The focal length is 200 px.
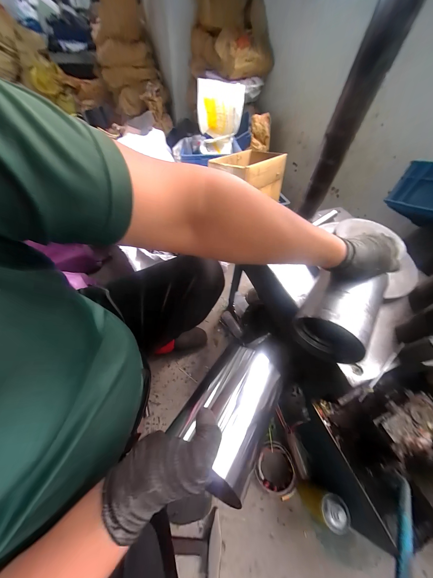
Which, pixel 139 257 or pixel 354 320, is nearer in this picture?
pixel 354 320

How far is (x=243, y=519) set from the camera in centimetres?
56.1

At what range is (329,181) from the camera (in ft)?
1.598

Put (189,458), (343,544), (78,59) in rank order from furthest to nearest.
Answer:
(78,59) > (343,544) > (189,458)

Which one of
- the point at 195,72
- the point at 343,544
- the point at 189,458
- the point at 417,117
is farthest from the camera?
the point at 195,72

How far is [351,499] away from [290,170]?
60.01 inches

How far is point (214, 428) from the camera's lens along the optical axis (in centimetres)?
21.4

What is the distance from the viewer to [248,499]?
58.5cm

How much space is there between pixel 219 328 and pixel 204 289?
1.511 feet

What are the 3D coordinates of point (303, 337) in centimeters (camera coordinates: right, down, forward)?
(16.9, 9.5, 38.2)

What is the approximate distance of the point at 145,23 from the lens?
1453 millimetres

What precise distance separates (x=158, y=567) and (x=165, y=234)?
411 mm

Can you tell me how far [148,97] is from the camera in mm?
1366

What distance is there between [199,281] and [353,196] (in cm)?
103.9

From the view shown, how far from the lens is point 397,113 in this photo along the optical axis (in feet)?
2.566

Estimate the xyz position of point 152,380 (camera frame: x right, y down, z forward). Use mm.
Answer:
(-242, 346, 744)

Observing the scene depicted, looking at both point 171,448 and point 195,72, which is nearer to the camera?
point 171,448

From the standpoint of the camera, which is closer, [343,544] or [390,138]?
[343,544]

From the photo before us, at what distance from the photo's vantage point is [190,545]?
51.4 centimetres

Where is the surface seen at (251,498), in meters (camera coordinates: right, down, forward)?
(0.104, 0.620, 0.585)

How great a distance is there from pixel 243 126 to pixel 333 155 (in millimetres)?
898

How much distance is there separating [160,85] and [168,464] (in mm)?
2234

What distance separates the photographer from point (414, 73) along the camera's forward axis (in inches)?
27.19
